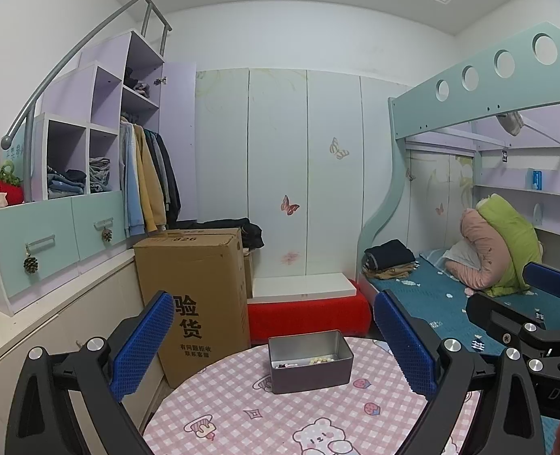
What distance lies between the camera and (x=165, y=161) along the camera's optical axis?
4.570 feet

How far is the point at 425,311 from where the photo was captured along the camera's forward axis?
107.0cm

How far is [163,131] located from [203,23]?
3.199 ft

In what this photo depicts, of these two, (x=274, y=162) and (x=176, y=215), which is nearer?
(x=176, y=215)

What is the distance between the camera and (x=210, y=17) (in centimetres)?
139.6

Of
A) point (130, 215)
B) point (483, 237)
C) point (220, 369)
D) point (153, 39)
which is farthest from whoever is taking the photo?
point (153, 39)

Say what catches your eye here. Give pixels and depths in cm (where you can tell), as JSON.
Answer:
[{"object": "tall cardboard box", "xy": [194, 295], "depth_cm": 99.8}, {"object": "white board", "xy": [303, 287], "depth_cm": 160.3}, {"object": "pink checked cloth", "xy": [275, 429], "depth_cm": 29.7}, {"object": "grey metal tin", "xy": [310, 364]}]

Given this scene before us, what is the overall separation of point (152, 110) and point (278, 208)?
1131 mm

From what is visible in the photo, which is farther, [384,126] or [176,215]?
[384,126]

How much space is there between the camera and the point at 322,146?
1.644m

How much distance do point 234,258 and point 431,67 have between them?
222.1 centimetres

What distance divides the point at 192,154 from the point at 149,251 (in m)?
0.830

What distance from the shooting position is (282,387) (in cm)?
37.4

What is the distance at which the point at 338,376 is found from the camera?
0.383 m

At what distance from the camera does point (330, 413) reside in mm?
324

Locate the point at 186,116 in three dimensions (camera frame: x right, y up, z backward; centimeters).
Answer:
(-63.1, 74.2, -148.1)

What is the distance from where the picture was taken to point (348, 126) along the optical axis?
5.328 ft

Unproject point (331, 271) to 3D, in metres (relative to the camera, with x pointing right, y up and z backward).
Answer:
(0.383, -0.329, -1.815)
